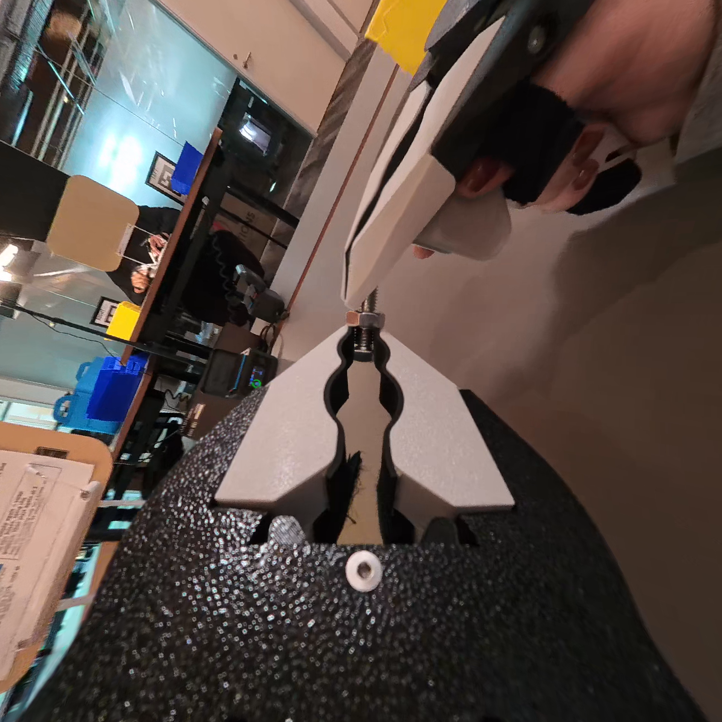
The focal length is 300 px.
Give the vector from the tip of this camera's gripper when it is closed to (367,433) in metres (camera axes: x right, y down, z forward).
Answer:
(0.005, 0.080, 0.121)

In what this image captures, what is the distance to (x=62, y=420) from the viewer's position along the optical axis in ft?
5.676

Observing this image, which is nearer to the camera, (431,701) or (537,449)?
(431,701)

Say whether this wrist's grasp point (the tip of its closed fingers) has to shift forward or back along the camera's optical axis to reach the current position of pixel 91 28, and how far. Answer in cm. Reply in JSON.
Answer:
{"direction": "forward", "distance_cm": 246.4}

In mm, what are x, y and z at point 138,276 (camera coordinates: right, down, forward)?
(-1350, -512, 1838)

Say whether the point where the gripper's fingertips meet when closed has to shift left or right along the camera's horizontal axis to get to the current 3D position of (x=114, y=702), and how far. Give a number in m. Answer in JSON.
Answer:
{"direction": "left", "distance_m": 0.031}

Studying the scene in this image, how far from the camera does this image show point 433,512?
0.216 ft

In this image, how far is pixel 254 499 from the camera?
0.210 ft

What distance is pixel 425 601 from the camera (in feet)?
0.152

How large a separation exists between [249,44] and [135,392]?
372.4 cm

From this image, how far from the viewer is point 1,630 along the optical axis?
16.16 inches

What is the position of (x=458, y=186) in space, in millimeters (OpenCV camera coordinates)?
(37, -66, 115)

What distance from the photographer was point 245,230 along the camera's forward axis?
368.1 cm

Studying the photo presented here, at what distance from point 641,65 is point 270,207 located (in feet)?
6.901

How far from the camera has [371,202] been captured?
0.134m

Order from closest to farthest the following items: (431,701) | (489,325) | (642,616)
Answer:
1. (431,701)
2. (642,616)
3. (489,325)

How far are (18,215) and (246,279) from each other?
1.311m

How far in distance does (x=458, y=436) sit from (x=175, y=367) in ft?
7.144

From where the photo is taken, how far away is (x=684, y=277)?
0.140m

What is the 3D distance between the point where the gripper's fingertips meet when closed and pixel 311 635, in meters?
0.122

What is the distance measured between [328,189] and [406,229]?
1.783 feet

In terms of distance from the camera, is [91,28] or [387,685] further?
[91,28]

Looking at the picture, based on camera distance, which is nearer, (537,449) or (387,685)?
(387,685)

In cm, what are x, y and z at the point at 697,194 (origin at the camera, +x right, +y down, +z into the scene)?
(16.2, -8.0, 14.6)

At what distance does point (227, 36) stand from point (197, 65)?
428 millimetres

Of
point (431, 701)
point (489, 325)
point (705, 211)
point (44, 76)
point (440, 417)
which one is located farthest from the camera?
point (44, 76)

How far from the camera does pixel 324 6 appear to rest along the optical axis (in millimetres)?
3276
